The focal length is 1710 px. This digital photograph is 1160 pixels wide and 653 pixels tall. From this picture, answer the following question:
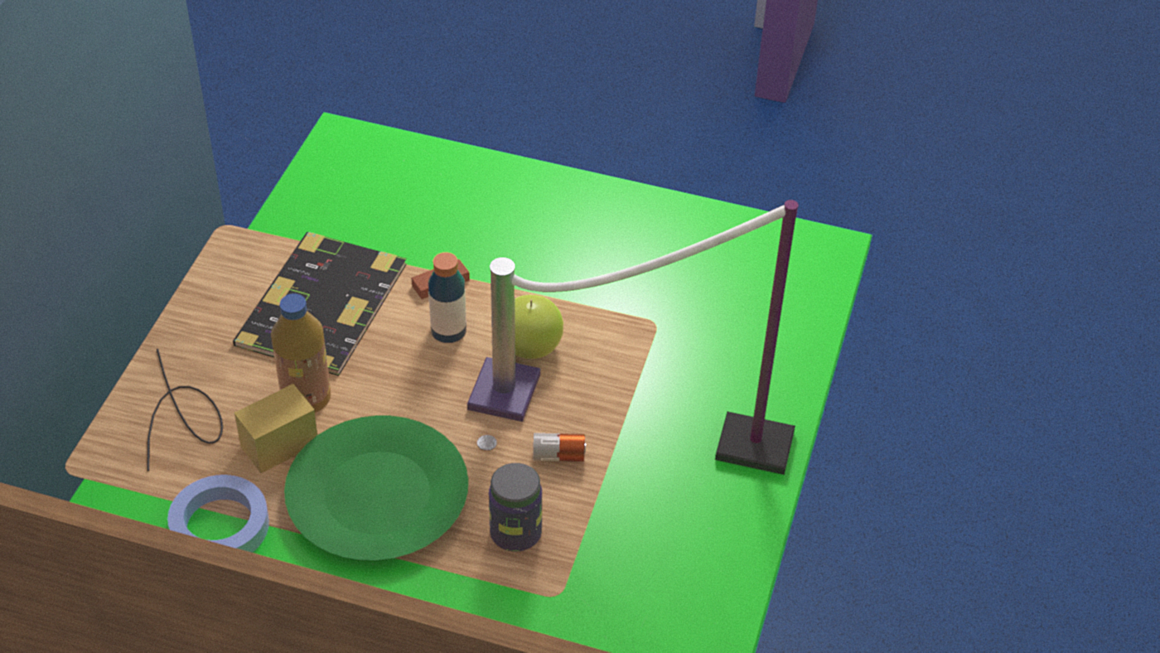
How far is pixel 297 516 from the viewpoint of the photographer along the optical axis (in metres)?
1.958

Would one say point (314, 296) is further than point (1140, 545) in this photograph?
No

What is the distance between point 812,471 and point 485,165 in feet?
3.643

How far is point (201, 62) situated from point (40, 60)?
1.975 meters

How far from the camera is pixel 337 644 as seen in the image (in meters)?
1.391

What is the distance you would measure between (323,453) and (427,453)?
4.81 inches

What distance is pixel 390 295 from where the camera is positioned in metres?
2.227

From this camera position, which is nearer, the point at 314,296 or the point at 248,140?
the point at 314,296

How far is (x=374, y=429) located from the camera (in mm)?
2054

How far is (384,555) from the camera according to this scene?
75.70 inches

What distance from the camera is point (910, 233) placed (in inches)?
144.73

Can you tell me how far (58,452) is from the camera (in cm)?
237.0

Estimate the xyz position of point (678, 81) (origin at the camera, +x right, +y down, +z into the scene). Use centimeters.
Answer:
(23.0, -57.4, 401.6)

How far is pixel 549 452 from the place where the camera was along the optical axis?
79.56 inches

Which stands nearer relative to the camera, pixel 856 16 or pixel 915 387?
pixel 915 387

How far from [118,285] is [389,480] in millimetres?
645

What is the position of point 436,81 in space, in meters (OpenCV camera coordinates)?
(-0.335, -0.571, 3.996)
